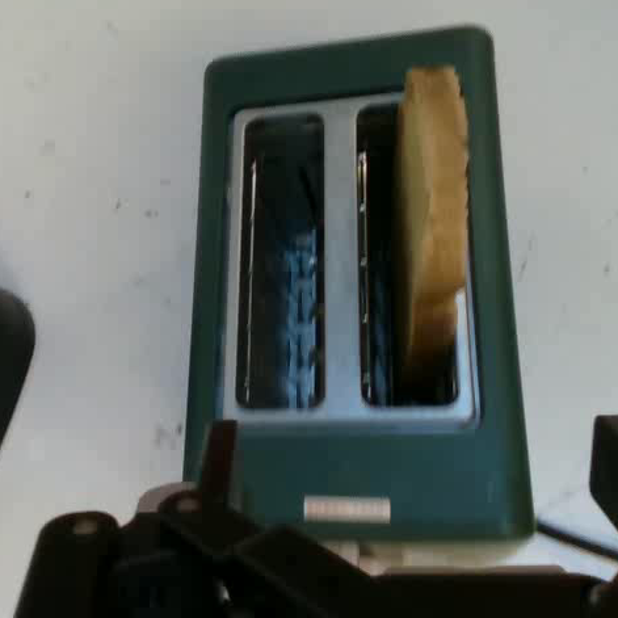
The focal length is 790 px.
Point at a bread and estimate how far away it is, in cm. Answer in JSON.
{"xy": [432, 148], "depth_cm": 26.6}
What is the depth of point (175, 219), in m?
0.514
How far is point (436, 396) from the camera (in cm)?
31.6
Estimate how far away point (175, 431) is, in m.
0.468
